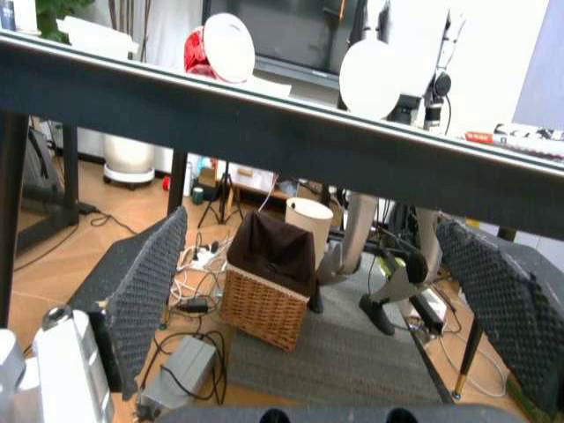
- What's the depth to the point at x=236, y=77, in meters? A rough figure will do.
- 0.30 meters
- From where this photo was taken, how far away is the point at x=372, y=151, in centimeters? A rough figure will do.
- 23 centimeters
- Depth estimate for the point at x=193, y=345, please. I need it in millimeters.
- 1060 millimeters
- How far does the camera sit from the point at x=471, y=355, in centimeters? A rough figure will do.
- 111 centimeters
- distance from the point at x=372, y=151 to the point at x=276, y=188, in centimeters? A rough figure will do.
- 216 centimeters
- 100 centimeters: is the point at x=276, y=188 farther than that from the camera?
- yes
